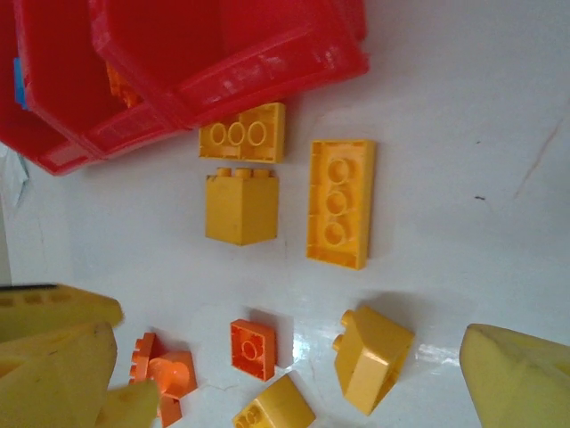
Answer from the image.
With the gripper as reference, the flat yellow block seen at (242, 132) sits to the left.
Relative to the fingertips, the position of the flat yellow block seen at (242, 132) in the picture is higher.
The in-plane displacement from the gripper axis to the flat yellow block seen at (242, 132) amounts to 2.7 centimetres to the left and 2.2 centimetres up.
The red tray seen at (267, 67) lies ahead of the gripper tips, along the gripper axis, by 10.6 centimetres.
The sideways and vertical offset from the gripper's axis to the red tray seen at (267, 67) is 1.0 centimetres to the left and 6.0 centimetres up.
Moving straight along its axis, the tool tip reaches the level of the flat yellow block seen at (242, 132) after 13.9 centimetres.
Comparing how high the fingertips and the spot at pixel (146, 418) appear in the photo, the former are higher.
